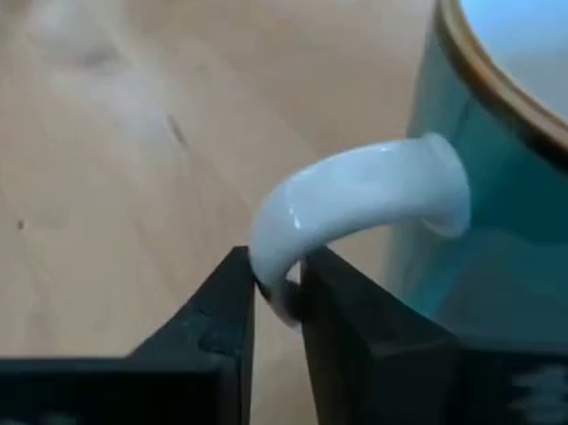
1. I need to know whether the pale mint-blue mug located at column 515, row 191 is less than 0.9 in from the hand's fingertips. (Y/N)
N
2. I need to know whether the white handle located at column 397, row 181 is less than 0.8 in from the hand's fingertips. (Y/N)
N
